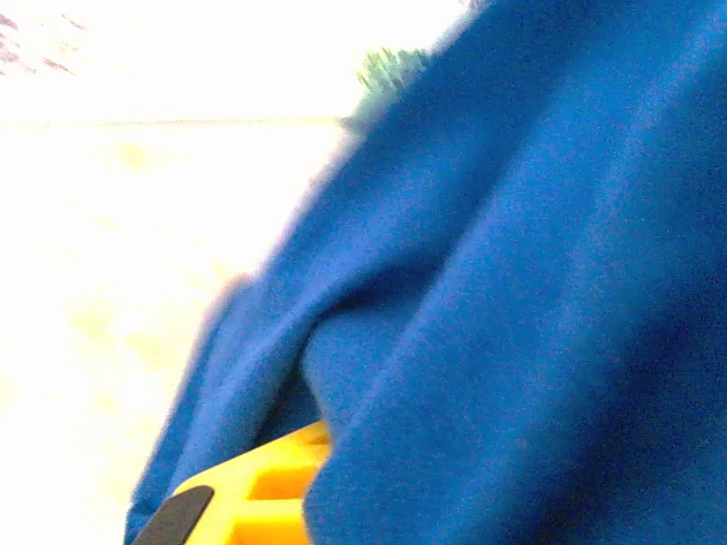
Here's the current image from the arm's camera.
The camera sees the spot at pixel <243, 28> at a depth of 490mm.
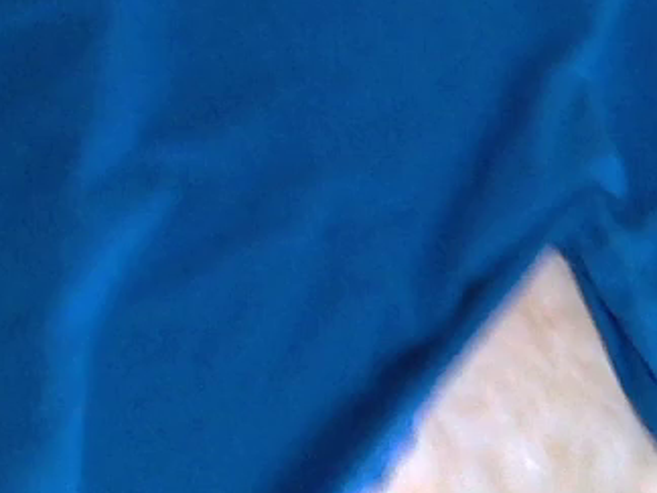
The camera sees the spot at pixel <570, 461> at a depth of 398mm.
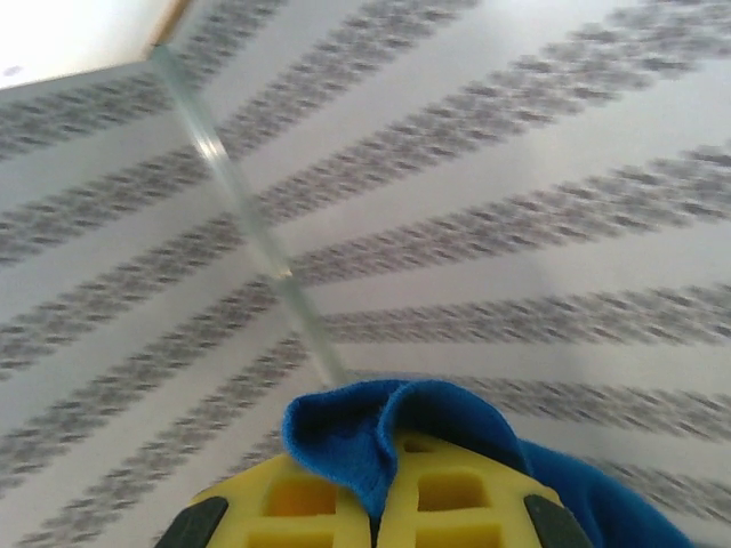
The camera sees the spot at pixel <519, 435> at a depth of 720mm.
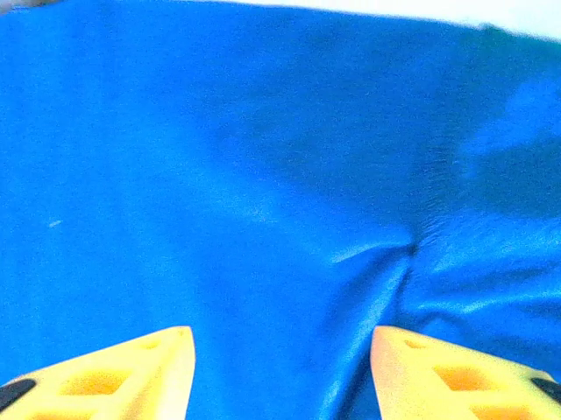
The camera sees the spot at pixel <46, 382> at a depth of 63mm.
